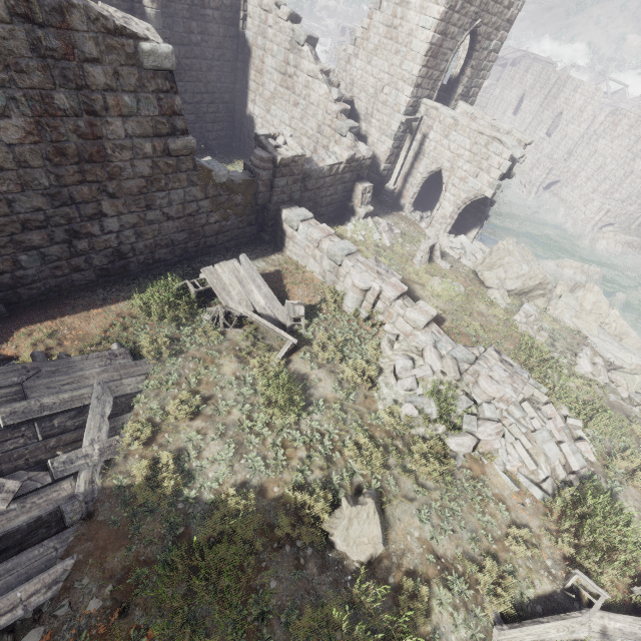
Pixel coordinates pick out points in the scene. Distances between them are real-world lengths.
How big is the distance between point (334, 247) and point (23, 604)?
10120 mm

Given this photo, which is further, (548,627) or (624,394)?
(624,394)

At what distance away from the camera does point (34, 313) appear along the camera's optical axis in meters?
8.33

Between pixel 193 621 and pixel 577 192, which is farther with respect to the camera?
pixel 577 192

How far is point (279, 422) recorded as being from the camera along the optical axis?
24.3 feet

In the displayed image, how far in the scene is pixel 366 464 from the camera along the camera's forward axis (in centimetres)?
705

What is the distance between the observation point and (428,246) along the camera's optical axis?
1384 cm

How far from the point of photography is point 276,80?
624 inches

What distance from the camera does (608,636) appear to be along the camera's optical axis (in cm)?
559

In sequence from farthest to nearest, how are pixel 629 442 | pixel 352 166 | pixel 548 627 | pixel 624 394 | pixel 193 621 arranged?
pixel 352 166 > pixel 624 394 > pixel 629 442 > pixel 548 627 > pixel 193 621

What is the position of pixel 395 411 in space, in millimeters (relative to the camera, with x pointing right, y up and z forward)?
(1901, -2309, 8164)

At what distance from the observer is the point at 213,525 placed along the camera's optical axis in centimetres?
568

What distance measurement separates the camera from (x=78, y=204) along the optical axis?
307 inches

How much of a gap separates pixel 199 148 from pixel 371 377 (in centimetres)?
1780

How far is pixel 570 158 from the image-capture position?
36.2 meters

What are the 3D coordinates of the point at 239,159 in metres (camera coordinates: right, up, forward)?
(-4.76, 9.50, 18.94)

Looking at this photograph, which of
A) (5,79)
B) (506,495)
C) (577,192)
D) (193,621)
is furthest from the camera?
(577,192)

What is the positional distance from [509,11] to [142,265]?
21.2 meters

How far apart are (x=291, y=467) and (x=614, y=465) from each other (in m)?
8.44

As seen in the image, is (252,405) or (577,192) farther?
(577,192)

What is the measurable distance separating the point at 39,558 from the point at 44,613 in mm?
732

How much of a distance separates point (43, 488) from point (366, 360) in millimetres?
7400

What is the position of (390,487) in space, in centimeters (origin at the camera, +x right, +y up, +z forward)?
(150, -359, 689)
